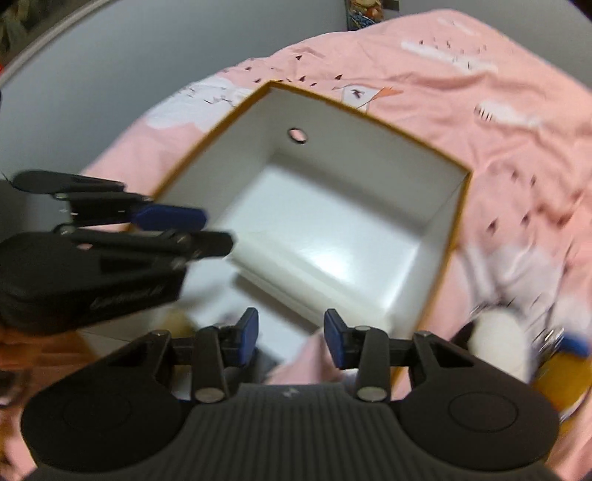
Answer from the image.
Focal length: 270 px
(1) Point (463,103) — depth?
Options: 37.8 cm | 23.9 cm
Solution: 37.8 cm
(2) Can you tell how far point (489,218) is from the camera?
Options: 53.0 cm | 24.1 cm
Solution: 24.1 cm
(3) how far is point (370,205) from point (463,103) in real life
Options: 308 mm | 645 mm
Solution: 308 mm
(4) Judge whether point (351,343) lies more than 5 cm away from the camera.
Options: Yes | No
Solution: Yes
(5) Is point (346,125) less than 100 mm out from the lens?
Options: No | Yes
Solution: No
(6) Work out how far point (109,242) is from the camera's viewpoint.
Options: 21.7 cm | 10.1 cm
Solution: 10.1 cm
